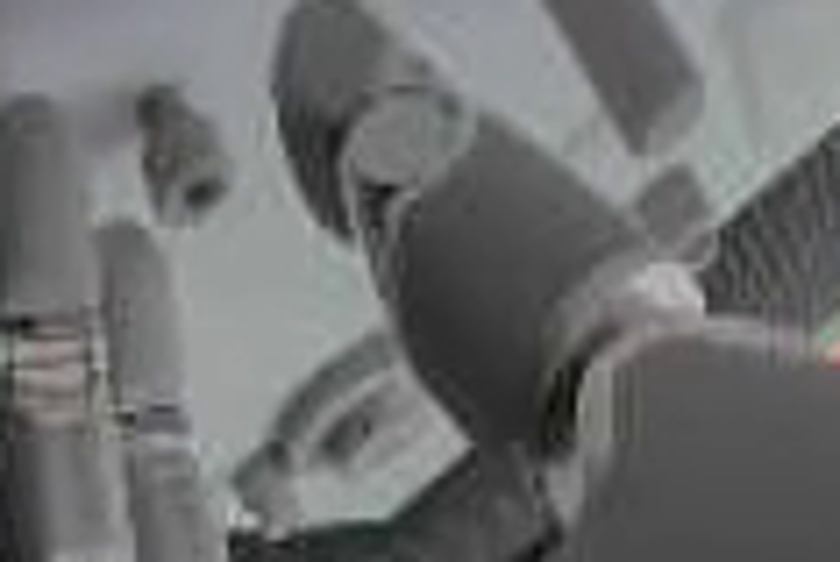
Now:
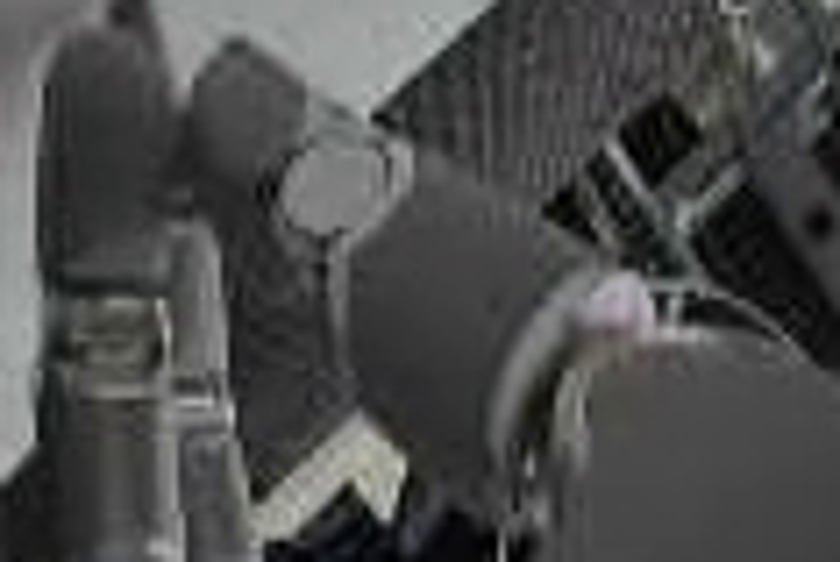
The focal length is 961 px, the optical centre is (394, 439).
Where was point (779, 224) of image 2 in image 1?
out of view
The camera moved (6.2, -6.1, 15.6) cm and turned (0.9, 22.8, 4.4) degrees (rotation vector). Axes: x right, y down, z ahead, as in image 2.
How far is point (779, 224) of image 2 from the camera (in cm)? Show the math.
Match in image 1: out of view, so can't triangulate
Depth ≈ 105.6 cm
